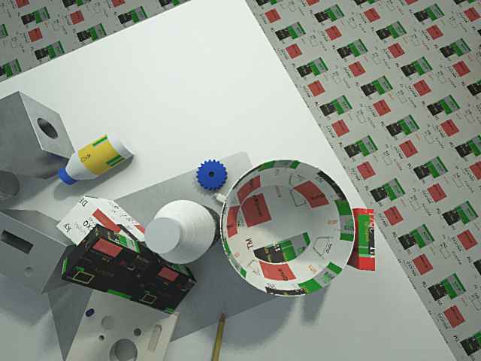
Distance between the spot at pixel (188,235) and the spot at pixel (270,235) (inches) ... 7.9
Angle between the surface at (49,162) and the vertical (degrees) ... 0
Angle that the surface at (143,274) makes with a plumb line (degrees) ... 47
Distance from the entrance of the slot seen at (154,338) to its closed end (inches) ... 0.2
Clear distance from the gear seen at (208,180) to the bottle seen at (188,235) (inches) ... 1.2
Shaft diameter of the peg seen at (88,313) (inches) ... 0.4
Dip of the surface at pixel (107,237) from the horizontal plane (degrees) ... 89
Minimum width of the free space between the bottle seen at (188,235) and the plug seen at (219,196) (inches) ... 0.7
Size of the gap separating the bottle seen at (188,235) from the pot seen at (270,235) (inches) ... 0.2
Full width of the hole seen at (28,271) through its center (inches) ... 0.5
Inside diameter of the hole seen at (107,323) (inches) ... 0.8
